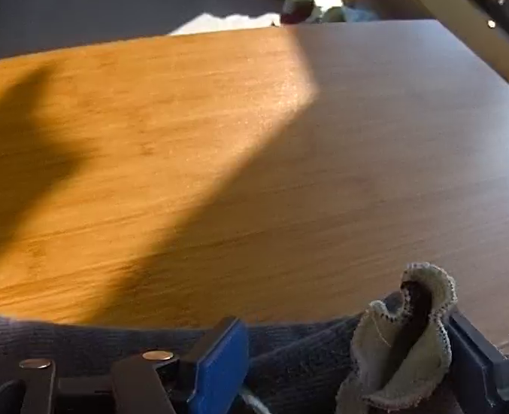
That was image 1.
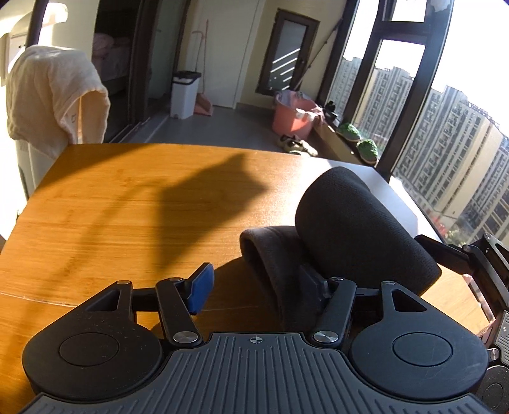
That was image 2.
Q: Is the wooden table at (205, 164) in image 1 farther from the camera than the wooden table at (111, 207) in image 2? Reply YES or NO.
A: YES.
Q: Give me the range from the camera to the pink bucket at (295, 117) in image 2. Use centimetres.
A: 183.9
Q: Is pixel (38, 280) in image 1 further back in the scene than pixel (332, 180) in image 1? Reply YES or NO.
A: NO.
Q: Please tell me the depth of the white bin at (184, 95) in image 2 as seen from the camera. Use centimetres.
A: 171.8
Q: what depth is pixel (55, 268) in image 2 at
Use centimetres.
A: 14.7
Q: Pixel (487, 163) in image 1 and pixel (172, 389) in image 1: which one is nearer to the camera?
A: pixel (172, 389) in image 1
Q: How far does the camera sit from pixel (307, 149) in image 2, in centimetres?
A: 172.7
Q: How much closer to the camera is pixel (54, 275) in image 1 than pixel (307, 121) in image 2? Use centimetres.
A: 167.1
